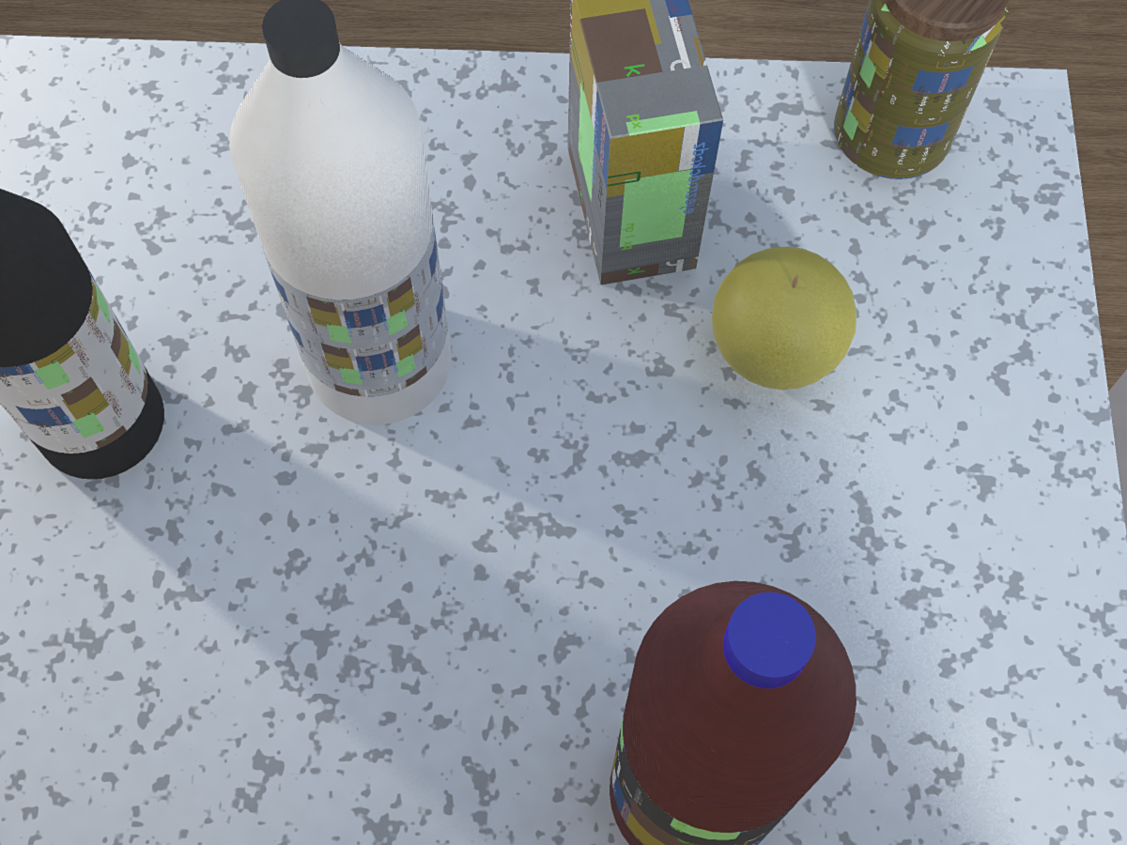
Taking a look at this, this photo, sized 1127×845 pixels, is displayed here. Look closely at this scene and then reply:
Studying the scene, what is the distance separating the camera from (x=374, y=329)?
0.762m

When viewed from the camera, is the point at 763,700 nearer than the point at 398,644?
Yes

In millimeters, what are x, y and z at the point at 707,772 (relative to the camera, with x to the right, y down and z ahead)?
(54, 131, 550)

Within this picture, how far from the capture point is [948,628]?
0.824 m

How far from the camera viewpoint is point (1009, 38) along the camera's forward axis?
2.140 metres

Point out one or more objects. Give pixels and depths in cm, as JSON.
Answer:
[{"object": "bottle", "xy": [729, 716], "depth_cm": 52.9}]

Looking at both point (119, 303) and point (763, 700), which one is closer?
point (763, 700)

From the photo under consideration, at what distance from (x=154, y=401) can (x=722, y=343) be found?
33.1 centimetres

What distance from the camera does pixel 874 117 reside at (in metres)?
0.892

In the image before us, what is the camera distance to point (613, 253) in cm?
87.7

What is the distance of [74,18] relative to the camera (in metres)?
2.140

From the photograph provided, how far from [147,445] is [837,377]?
411mm

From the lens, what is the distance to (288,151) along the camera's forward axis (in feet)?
2.099

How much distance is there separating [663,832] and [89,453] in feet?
1.264

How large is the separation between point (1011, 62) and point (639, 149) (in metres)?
1.521

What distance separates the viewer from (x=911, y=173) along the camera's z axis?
931mm

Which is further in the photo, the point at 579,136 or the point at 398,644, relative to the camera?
the point at 579,136

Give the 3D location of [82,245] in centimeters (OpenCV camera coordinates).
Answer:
(-30.2, -11.1, 91.9)
